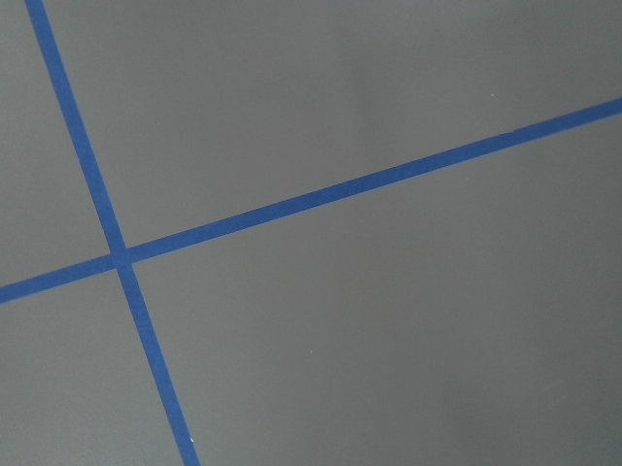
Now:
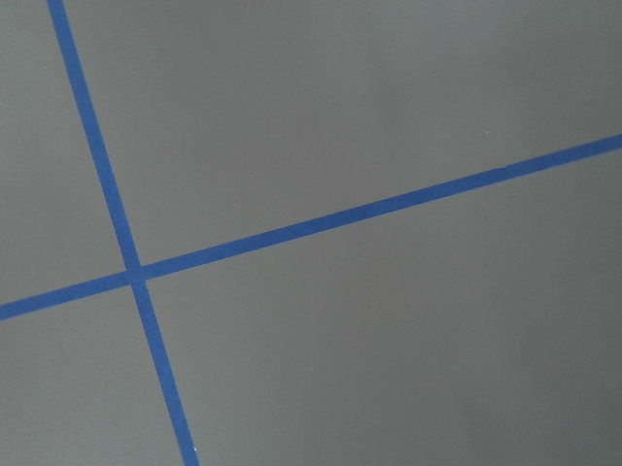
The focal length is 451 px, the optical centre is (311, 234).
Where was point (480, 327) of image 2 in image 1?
[488, 303]
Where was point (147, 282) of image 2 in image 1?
[133, 265]
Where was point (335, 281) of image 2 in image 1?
[335, 258]
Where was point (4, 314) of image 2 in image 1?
out of view
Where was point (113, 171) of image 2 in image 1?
[91, 146]
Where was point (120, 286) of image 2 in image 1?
[105, 271]
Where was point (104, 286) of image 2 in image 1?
[87, 271]
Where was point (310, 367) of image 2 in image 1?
[310, 350]
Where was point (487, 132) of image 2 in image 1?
[492, 95]
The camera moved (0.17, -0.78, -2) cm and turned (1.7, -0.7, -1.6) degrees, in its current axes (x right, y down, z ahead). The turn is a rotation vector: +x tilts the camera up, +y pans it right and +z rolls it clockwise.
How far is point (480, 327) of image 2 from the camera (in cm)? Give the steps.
In image 1: (488, 303)
Lens distortion: small
Corrected for the turn = (488, 303) rotated by (-1.7, 0.7, 1.6) degrees = (493, 322)
Parallax in x = 493 - 480 = 13 px
Pixels from centre = 493 - 311 = 182 px
Depth = (focal length * move right - pixels from centre * move ahead) / parallax = (451 * 0.17 - 182 * (-2)) / 13 = (76.67 - (-364)) / 13 = 440.67 / 13 = 33.9 cm
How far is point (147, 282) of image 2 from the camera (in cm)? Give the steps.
In image 1: (133, 265)
Lens distortion: small
Corrected for the turn = (133, 265) rotated by (-1.7, 0.7, 1.6) degrees = (138, 273)
Parallax in x = 138 - 147 = -9 px, too small to triangulate
Depth by eye ≈ 31.3 cm
